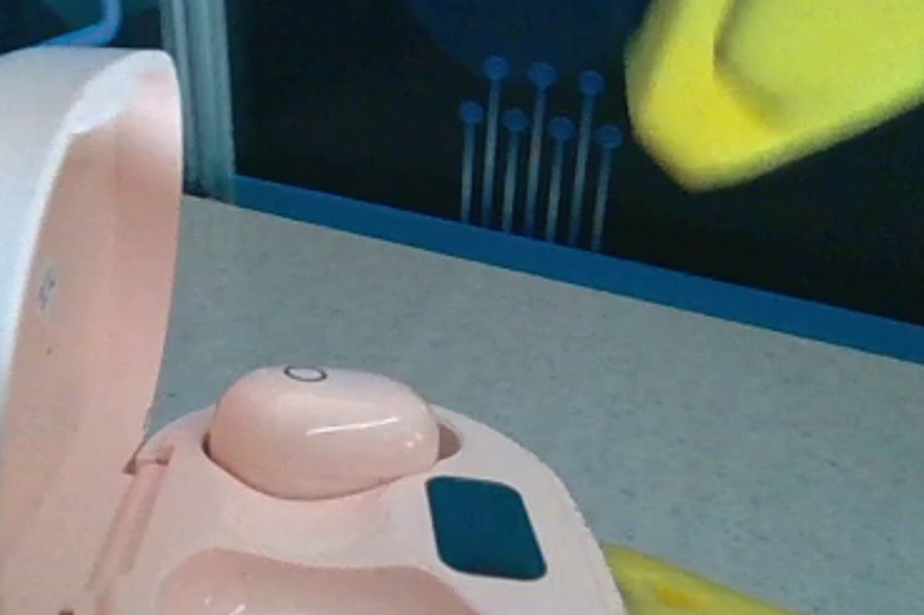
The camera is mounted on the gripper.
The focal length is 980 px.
Operator: In this image, would the lid be right or left of the pink earbud?
Robot: left
Operator: In comparison to the lid, how is the pink earbud placed relative to the camera: farther or closer?
Robot: farther
